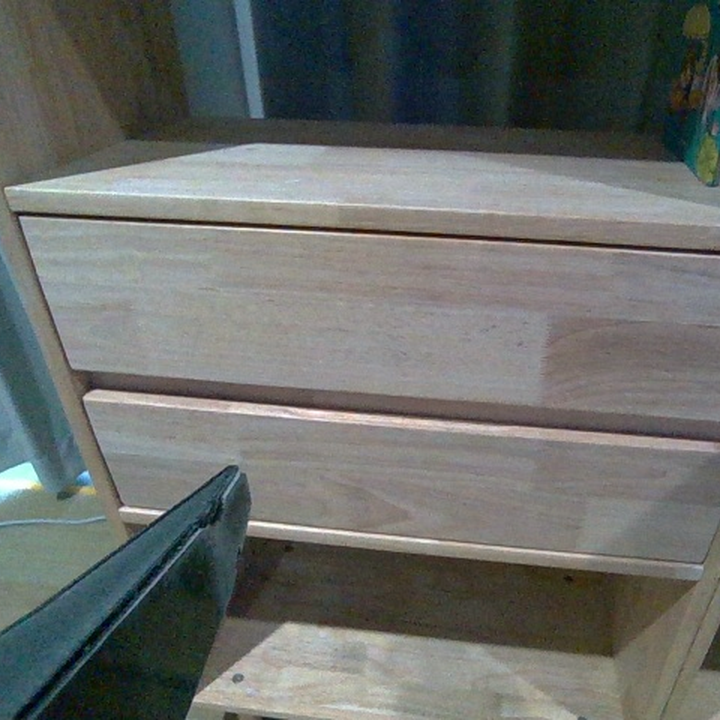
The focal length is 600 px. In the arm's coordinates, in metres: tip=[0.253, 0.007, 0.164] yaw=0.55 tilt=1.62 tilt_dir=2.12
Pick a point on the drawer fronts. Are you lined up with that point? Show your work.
Drawer fronts: pixel (404, 321)
Spot straight below the gripper: (468, 674)
Offset right in the picture ≈ -0.024 m
Offset up in the picture ≈ 0.309 m
Picture right, in the arm's axes = (cos(yaw), sin(yaw)) = (cos(0.55), sin(0.55)) = (0.853, 0.523)
Picture up, in the arm's axes = (-sin(yaw), cos(yaw)) = (-0.523, 0.853)
Move = offset right * picture right + offset up * picture up = -0.024 * (0.853, 0.523) + 0.309 * (-0.523, 0.853) = (-0.182, 0.251) m
Goal = tip + move = (0.253, 0.007) + (-0.182, 0.251) = (0.071, 0.258) m
Distance to move = sqrt((-0.182)^2 + 0.251^2) = 0.310 m
Lined up (within 0.02 m)? 0.310 >= 0.02, so no
